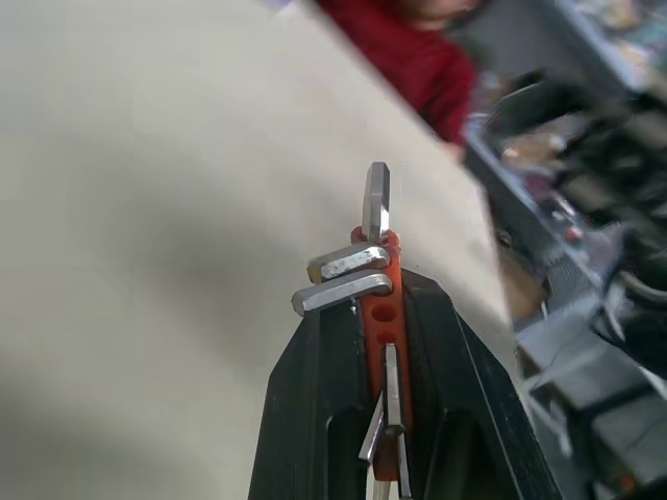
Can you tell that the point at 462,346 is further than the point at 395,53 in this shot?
No

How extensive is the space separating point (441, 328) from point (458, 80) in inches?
35.67

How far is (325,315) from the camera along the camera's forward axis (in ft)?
0.238

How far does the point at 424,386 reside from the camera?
6.3 cm

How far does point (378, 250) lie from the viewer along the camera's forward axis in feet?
0.268

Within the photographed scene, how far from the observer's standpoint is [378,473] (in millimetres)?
66

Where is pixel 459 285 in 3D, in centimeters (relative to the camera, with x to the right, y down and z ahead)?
(10.8, 2.6, 35.9)

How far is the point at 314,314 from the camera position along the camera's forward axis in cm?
7.3

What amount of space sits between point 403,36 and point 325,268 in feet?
2.931

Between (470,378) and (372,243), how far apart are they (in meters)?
0.033

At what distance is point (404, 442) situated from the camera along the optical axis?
0.064 metres

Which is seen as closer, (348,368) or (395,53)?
(348,368)

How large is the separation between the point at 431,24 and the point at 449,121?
0.199m

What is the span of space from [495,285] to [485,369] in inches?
16.26

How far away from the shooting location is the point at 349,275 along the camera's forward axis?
0.076 metres

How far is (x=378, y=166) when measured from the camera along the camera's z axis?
108mm

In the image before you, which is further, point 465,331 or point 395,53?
point 395,53

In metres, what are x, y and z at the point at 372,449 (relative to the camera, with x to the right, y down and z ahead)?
(0.006, 0.029, 0.062)

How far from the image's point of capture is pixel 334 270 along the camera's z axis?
7.7 centimetres

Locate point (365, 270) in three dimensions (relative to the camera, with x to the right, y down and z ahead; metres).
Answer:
(0.006, 0.003, 0.078)
